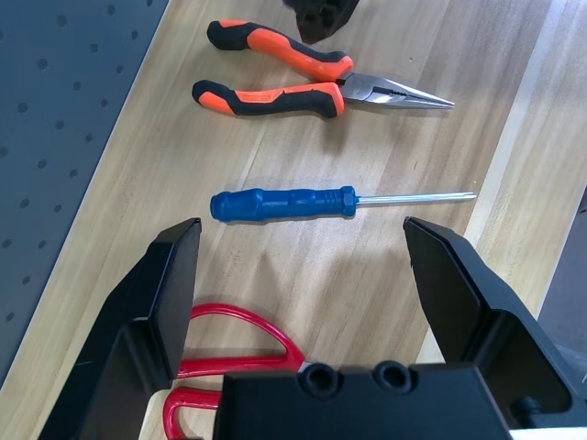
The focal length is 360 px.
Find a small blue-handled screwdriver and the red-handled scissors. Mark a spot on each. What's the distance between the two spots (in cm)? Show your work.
Small blue-handled screwdriver: at (283, 203), depth ≈ 21.9 cm
Red-handled scissors: at (229, 353), depth ≈ 22.9 cm
Gap in the image plane ≈ 10.1 cm
Depth gap = 22.9 - 21.9 = 1.0 cm
Straight-line distance = sqrt(gap in the image plane^2 + depth gap^2) = sqrt(10.1^2 + 1.0^2) = 10.1 cm
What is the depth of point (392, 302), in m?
0.21
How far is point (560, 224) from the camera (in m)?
0.20
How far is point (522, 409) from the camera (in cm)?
6.5
